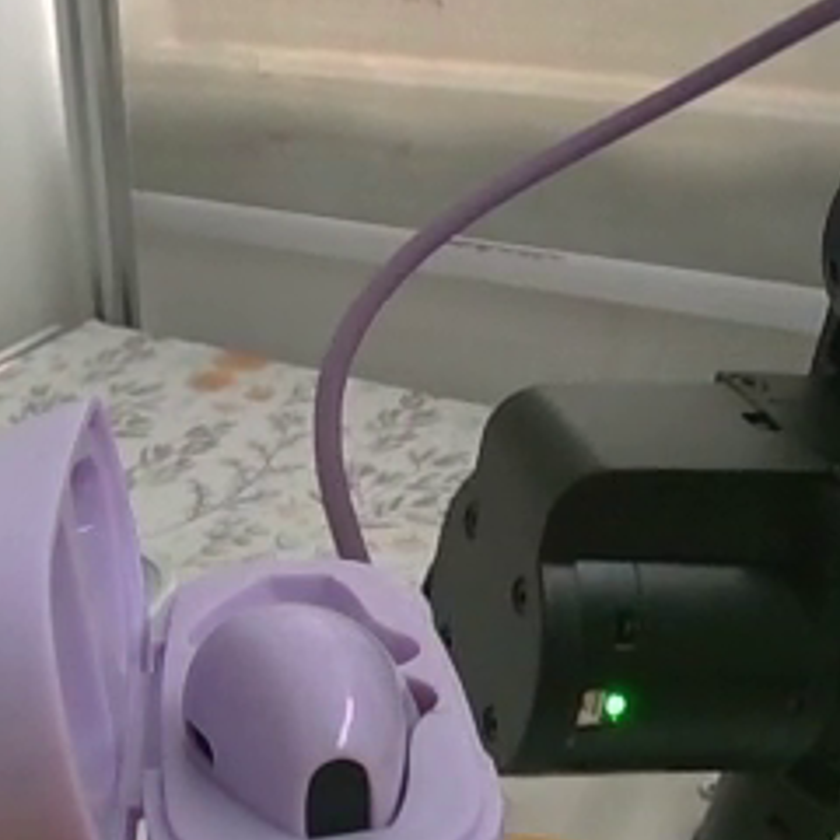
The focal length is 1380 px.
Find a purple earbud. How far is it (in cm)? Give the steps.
Position in the image: (295, 694)
Edges: (299, 603), (299, 834)
Size in pixels = 834 − 603 = 231 px
Real size ≈ 1.3 cm
Distance from the camera = focal length × real size / size in pixels = 1380 × 1.3 / 231 = 7.8 cm
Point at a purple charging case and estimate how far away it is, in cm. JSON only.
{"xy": [8, 684], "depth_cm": 7.0}
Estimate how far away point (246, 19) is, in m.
0.925
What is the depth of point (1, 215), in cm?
94.3
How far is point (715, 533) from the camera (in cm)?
23.9
